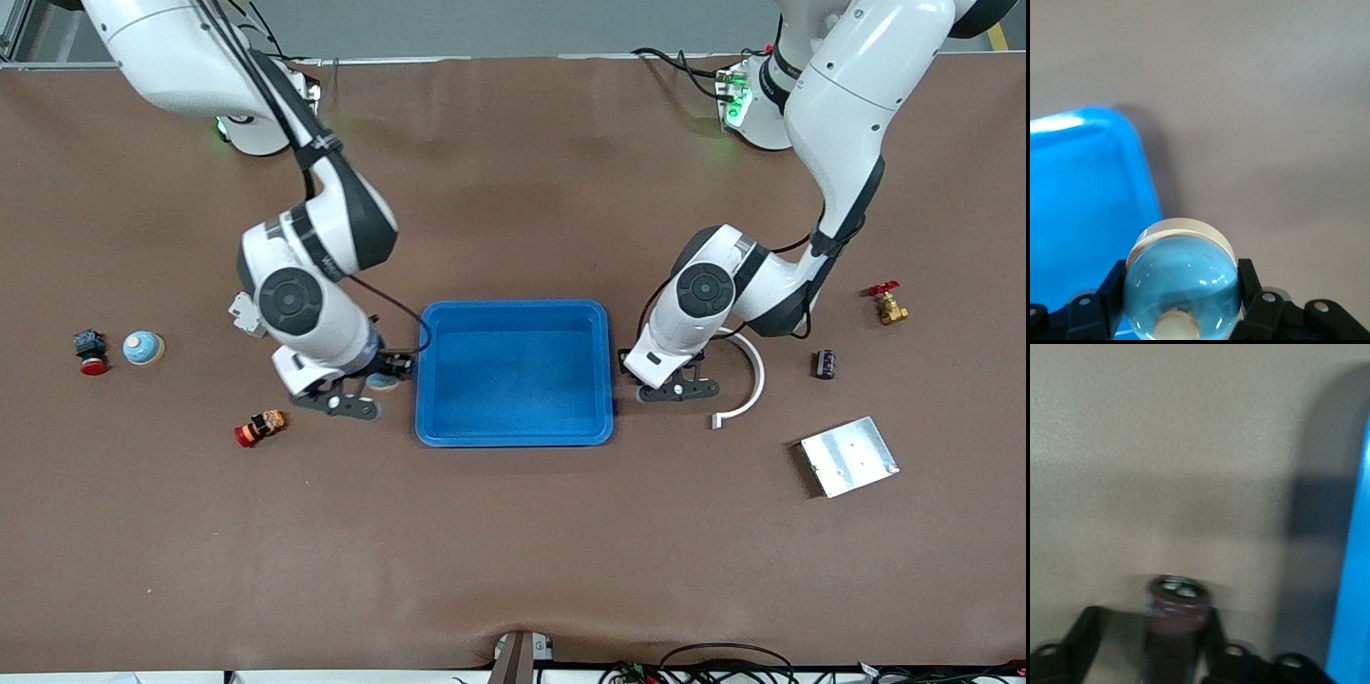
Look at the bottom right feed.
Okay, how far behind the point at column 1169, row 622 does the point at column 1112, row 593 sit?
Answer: 23 mm.
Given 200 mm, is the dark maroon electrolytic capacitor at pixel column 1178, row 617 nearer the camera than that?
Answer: Yes.
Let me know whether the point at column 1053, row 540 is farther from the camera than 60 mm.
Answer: Yes.
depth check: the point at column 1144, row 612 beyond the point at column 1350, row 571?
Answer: Yes.
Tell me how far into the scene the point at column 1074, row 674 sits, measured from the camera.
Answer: 116 mm.
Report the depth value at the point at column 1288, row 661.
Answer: 109 mm.
